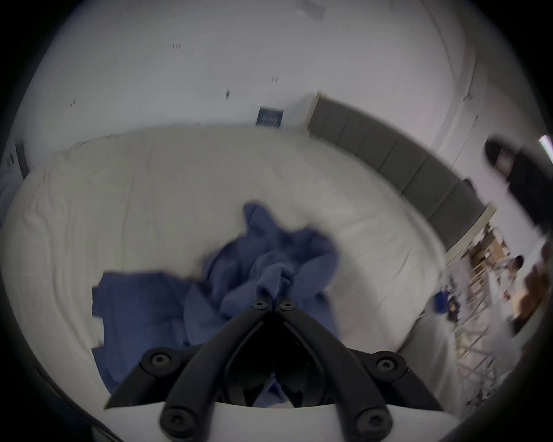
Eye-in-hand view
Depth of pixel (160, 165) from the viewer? 370 millimeters
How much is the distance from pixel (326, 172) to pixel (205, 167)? 421 millimeters
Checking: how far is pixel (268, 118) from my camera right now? 948 millimeters
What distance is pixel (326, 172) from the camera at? 578 millimeters
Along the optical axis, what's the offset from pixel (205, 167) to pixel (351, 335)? -200 millimeters
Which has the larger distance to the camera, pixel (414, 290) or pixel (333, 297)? pixel (414, 290)
